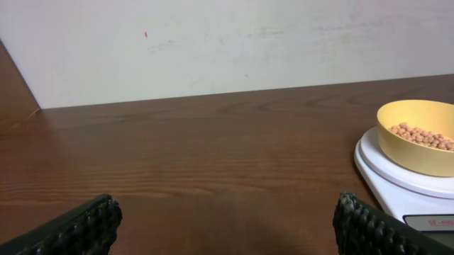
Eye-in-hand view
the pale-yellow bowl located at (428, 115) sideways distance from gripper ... Right: 27.4 cm.
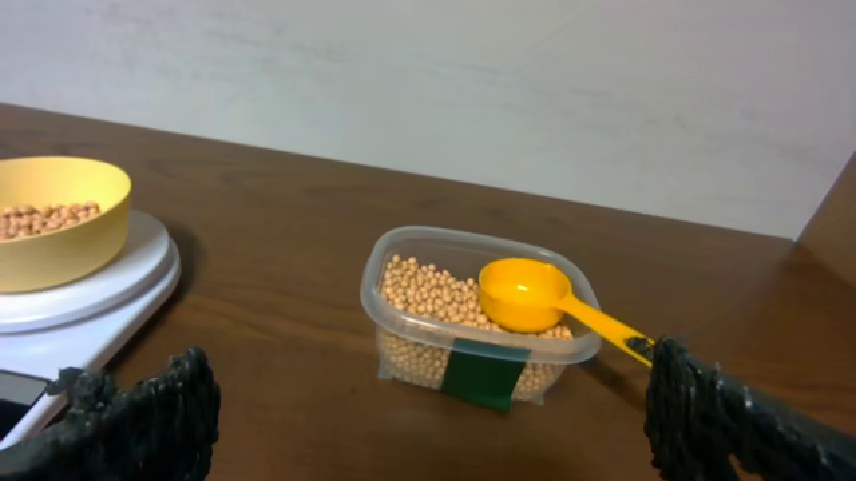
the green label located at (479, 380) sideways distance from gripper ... Right: 3.5 cm.
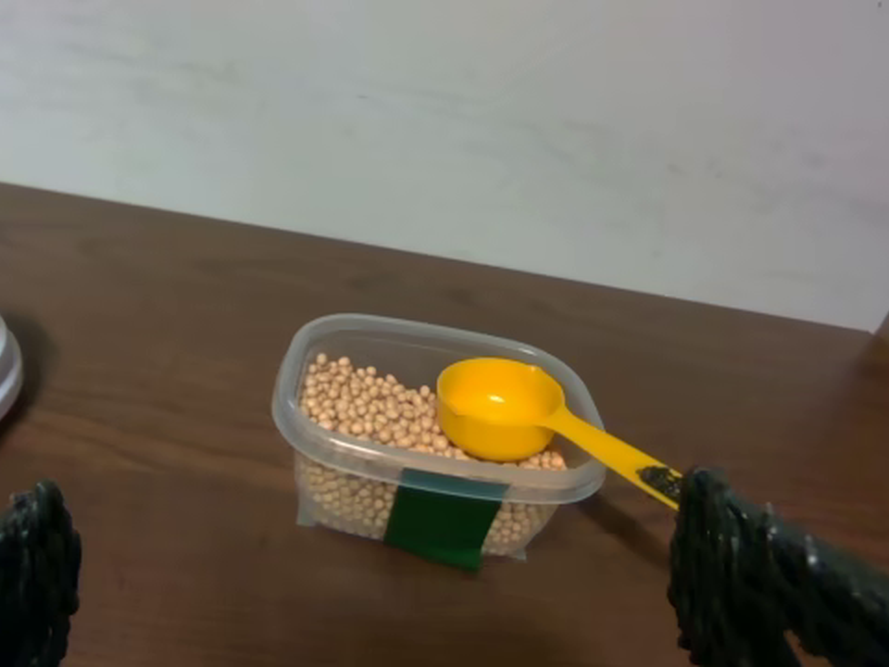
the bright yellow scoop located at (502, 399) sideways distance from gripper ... Right: 7.4 cm.
